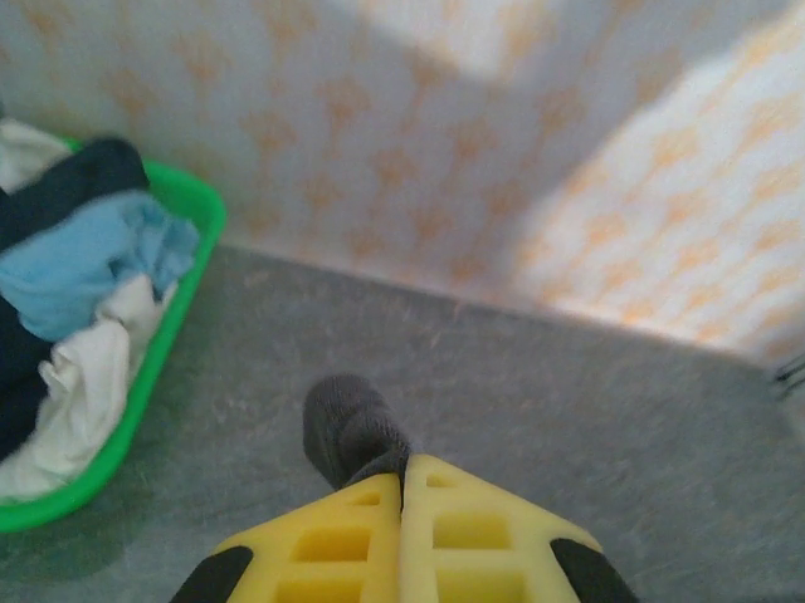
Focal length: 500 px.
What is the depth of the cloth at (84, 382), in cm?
35.4
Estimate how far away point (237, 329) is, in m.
0.562
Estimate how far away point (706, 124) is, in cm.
51.5
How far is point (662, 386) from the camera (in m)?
0.720
